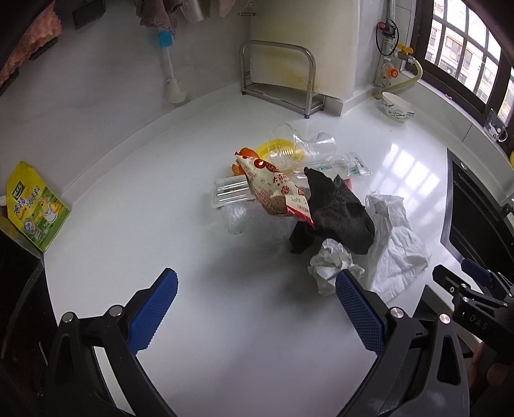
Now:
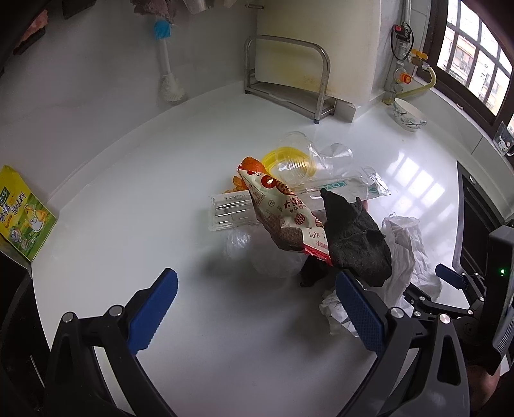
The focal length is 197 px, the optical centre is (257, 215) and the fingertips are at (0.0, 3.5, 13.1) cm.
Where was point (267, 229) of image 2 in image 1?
[259, 200]
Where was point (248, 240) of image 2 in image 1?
[244, 211]
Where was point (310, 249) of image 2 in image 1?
[292, 210]
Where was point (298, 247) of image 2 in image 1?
[283, 210]
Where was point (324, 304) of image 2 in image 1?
[311, 265]
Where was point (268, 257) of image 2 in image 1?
[261, 226]
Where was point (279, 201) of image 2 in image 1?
[269, 178]
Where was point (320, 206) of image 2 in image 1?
[305, 184]
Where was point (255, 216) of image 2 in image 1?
[250, 192]
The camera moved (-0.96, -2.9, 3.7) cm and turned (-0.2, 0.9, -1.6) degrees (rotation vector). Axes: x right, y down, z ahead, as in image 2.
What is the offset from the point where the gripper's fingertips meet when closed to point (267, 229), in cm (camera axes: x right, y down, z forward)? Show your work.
In image 1: (259, 200)
Lens distortion: small
Corrected for the turn = (259, 200) rotated by (0.2, -0.9, 1.6) degrees = (256, 199)
Shift in y = 199 − 229 = -30 px
Pixels from centre = 199 − 215 = -16 px
Depth = (focal length × move down − pixels from centre × move ahead) ÷ shift = (197 × (-2.9) − (-16) × 3.7) ÷ (-30) = (-571.3 − (-59.2)) ÷ (-30) = -512.1 ÷ (-30) = 17.1 cm
Right of the camera = (x − centre x) × depth ÷ focal length = (267 − 257) × 17.1 ÷ 197 = 0.9 cm
Down from the camera = (y − centre y) × depth ÷ focal length = (229 − 215) × 17.1 ÷ 197 = 1.2 cm
Offset = (right, down, depth) − fingertips = (0.9, 1.2, 17.1) − (0.0, 3.5, 13.1) = (0.9, -2.3, 4.0) cm
Between the fingers? no
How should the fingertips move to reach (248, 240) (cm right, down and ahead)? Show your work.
In image 1: (244, 211)
Lens distortion: small
Corrected for the turn = (244, 211) rotated by (0.2, -0.9, 1.6) degrees = (241, 210)
Shift in y = 210 − 240 = -30 px
Pixels from centre = 210 − 215 = -5 px
Depth = (focal length × move down − pixels from centre × move ahead) ÷ shift = (197 × (-2.9) − (-5) × 3.7) ÷ (-30) = (-571.3 − (-18.5)) ÷ (-30) = -552.8 ÷ (-30) = 18.4 cm
Right of the camera = (x − centre x) × depth ÷ focal length = (248 − 257) × 18.4 ÷ 197 = -0.8 cm
Down from the camera = (y − centre y) × depth ÷ focal length = (240 − 215) × 18.4 ÷ 197 = 2.3 cm
Offset = (right, down, depth) − fingertips = (-0.8, 2.3, 18.4) − (0.0, 3.5, 13.1) = (-0.8, -1.2, 5.3) cm
Between the fingers? no
